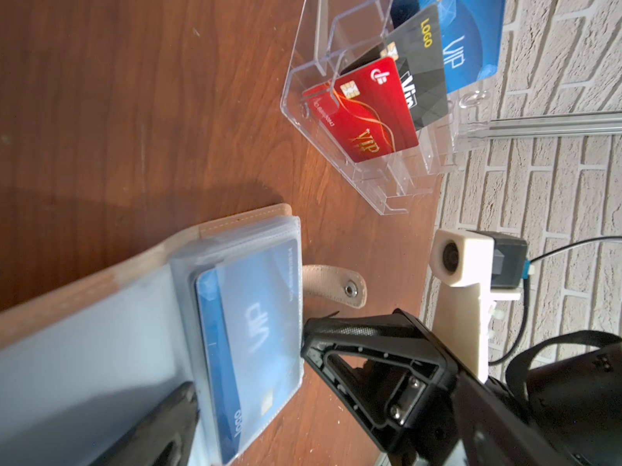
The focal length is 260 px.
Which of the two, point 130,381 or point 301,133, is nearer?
point 130,381

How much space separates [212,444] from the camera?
10.7 centimetres

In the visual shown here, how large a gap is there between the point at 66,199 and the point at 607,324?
844mm

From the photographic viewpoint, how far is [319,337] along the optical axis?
152mm

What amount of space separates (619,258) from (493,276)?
655 millimetres

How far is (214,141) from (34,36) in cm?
5.5

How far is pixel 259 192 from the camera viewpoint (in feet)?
0.474

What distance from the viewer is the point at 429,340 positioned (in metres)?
0.157

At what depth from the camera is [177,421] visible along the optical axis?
0.082 m

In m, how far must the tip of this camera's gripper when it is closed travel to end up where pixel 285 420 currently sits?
0.122

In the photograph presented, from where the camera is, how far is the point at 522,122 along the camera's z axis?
63.0 centimetres

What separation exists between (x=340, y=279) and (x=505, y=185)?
686 mm

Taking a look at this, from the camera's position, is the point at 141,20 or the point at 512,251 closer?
the point at 141,20

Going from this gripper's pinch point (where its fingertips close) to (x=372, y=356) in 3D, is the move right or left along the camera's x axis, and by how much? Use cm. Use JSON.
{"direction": "right", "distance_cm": 3.0}

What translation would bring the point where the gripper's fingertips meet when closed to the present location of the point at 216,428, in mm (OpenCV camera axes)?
(-44, 22, 14)

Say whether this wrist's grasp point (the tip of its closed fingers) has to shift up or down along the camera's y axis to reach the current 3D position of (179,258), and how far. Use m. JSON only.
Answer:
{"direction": "up", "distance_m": 0.044}

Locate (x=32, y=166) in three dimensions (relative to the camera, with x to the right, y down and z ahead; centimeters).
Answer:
(-7.5, -1.7, 7.6)

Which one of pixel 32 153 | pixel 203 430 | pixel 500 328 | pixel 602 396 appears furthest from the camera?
pixel 500 328

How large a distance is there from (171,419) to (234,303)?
0.039 meters

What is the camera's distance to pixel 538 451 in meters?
0.057

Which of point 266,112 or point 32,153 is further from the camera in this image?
point 266,112

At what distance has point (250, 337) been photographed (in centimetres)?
11.5

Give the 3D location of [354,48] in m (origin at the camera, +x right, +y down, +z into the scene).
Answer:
(0.022, -0.088, 0.134)

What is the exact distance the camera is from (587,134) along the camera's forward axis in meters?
0.578

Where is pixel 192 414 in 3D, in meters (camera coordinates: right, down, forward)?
(-0.040, 0.058, 0.090)

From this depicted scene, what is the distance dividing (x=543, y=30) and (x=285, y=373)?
0.628 meters

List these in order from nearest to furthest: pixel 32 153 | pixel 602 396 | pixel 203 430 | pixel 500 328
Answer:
pixel 32 153
pixel 203 430
pixel 602 396
pixel 500 328
